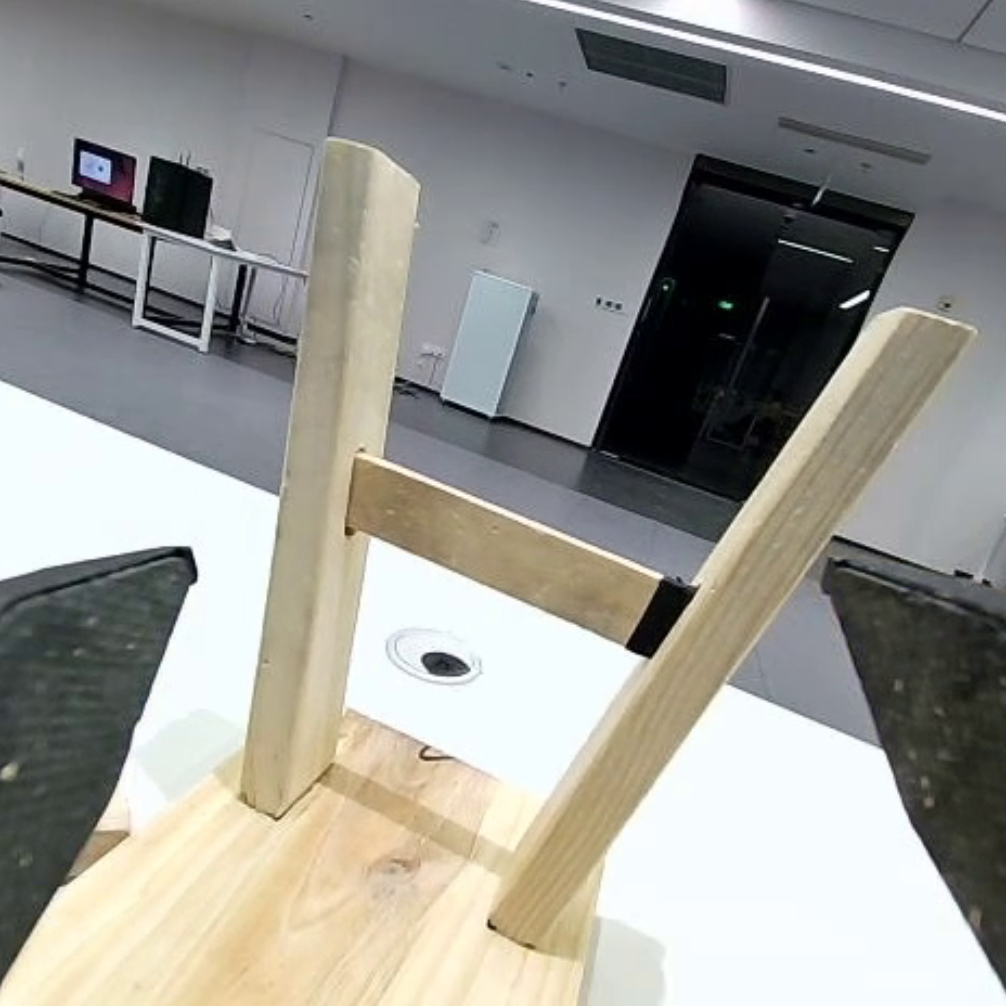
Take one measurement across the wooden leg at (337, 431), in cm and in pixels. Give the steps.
Actual span ≈ 21.3 cm
Edges: (287, 807), (375, 150)
Span in the image = sqrt((375 - 287)^2 + (807 - 150)^2) = 663 px
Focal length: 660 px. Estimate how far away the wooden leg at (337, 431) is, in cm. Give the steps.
Distance from the camera = focal length * actual span / span in the image = 660 * 21.3 / 663 = 21.2 cm
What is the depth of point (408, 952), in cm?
19.4
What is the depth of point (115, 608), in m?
0.077
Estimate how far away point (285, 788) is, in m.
0.223
